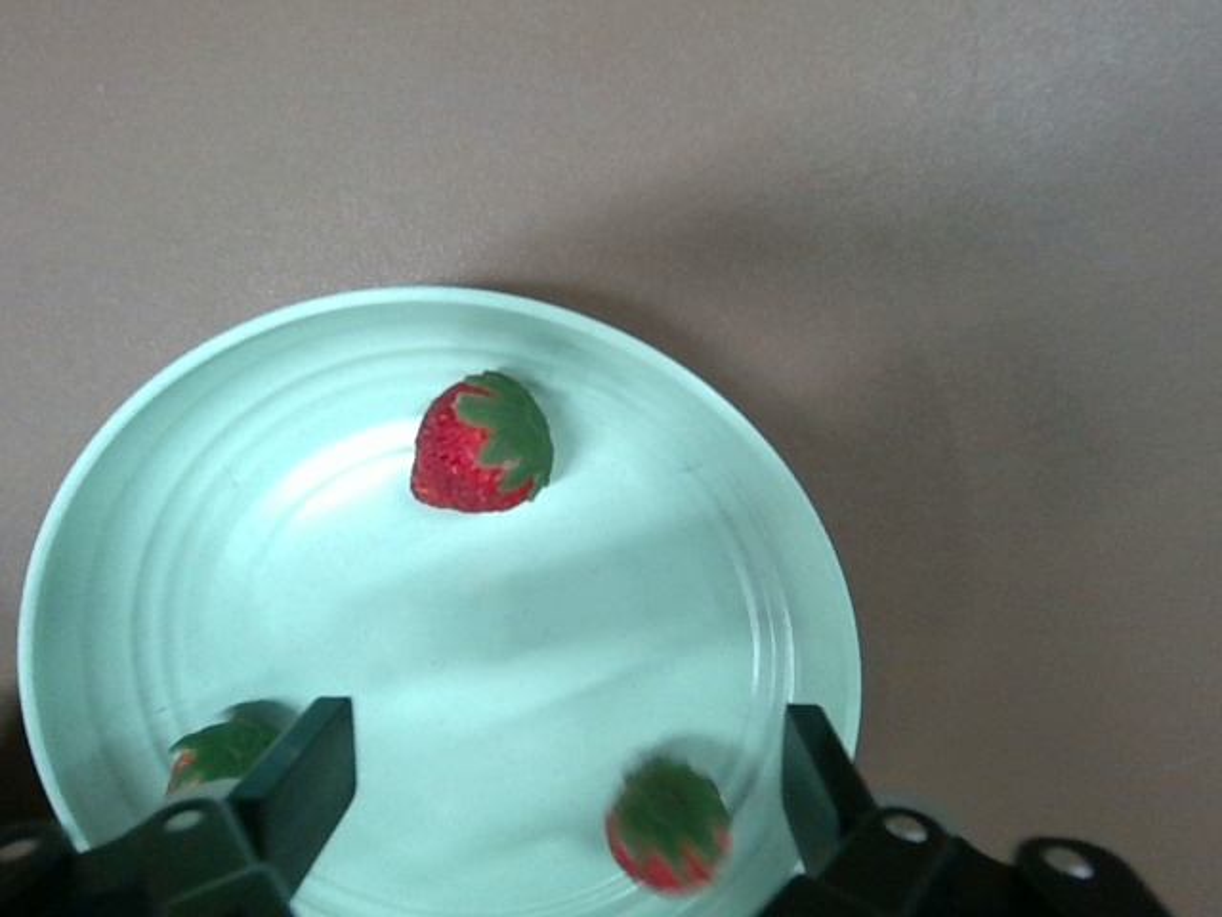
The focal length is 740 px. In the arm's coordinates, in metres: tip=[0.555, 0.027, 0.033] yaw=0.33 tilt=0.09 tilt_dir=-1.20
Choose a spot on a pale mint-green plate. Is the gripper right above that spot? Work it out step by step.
Pale mint-green plate: pixel (239, 549)
Spot straight below the gripper: (577, 678)
Offset right in the image ~ -0.085 m
Offset up in the image ~ 0.038 m
Image right, in the arm's axes = (cos(yaw), sin(yaw)) = (cos(0.33), sin(0.33)) = (0.946, 0.324)
Image up, in the arm's axes = (-sin(yaw), cos(yaw)) = (-0.324, 0.946)
Move = offset right * image right + offset up * image up = -0.085 * (0.946, 0.324) + 0.038 * (-0.324, 0.946) = (-0.093, 0.008) m
New position = tip + move = (0.555, 0.027) + (-0.093, 0.008) = (0.462, 0.035) m
Distance to move = sqrt((-0.093)**2 + 0.008**2) = 0.093 m
Lined up (within 0.02 m)? 0.093 >= 0.02, so no
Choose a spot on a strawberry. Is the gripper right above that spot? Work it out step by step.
Strawberry: pixel (482, 440)
Spot straight below the gripper: (577, 678)
Offset right in the image ~ -0.017 m
Offset up in the image ~ 0.069 m
Image right, in the arm's axes = (cos(yaw), sin(yaw)) = (cos(0.33), sin(0.33)) = (0.946, 0.324)
Image up, in the arm's axes = (-sin(yaw), cos(yaw)) = (-0.324, 0.946)
Move = offset right * image right + offset up * image up = -0.017 * (0.946, 0.324) + 0.069 * (-0.324, 0.946) = (-0.038, 0.060) m
New position = tip + move = (0.555, 0.027) + (-0.038, 0.060) = (0.517, 0.087) m
Distance to move = sqrt((-0.038)**2 + 0.060**2) = 0.071 m
Lined up (within 0.02 m)? 0.071 >= 0.02, so no
